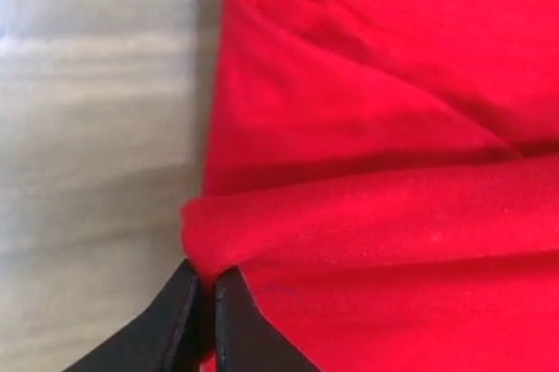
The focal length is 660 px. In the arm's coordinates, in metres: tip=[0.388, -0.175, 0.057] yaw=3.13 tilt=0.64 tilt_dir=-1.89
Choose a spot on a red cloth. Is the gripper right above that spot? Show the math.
Red cloth: pixel (484, 180)
Spot straight below the gripper: (182, 223)
Gap right in the picture ≈ 0.082 m
Gap up in the picture ≈ 0.013 m
Picture right, in the arm's axes = (cos(yaw), sin(yaw)) = (cos(3.13), sin(3.13)) = (-1.000, 0.012)
Picture up, in the arm's axes = (-sin(yaw), cos(yaw)) = (-0.012, -1.000)
Move = gap right × picture right + gap up × picture up = 0.082 × (-1.000, 0.012) + 0.013 × (-0.012, -1.000) = (-0.082, -0.012) m
New position = tip + move = (0.388, -0.175) + (-0.082, -0.012) = (0.306, -0.187) m
Length of the move = √((-0.082)² + (-0.012)²) = 0.083 m
Lined up (within 0.02 m)? 0.083 ≥ 0.02, so no
